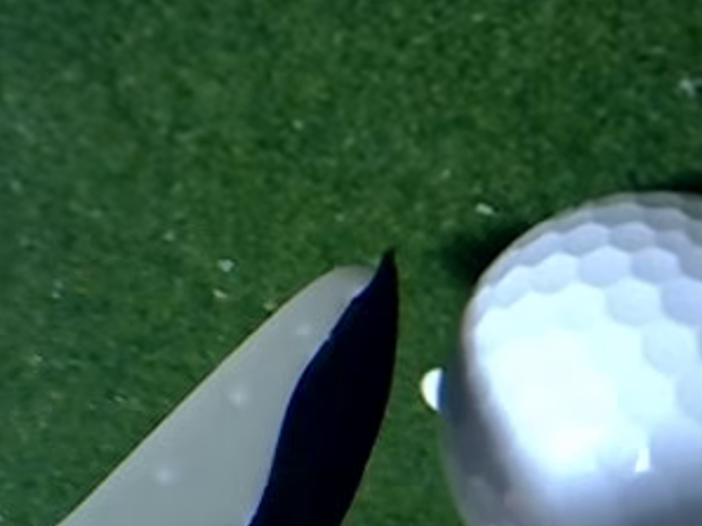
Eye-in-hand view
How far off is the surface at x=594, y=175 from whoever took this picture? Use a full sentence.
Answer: From where the picture was taken, the surface at x=594, y=175 is about 115 mm away.
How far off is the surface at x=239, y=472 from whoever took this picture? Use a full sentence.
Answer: From where the picture was taken, the surface at x=239, y=472 is about 74 mm away.
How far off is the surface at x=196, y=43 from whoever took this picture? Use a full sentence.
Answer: From where the picture was taken, the surface at x=196, y=43 is about 104 mm away.
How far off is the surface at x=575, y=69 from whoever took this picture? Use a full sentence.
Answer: From where the picture was taken, the surface at x=575, y=69 is about 107 mm away.
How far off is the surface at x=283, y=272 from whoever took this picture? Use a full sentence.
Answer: From where the picture was taken, the surface at x=283, y=272 is about 122 mm away.
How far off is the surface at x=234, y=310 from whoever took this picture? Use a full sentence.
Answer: From where the picture was taken, the surface at x=234, y=310 is about 125 mm away.
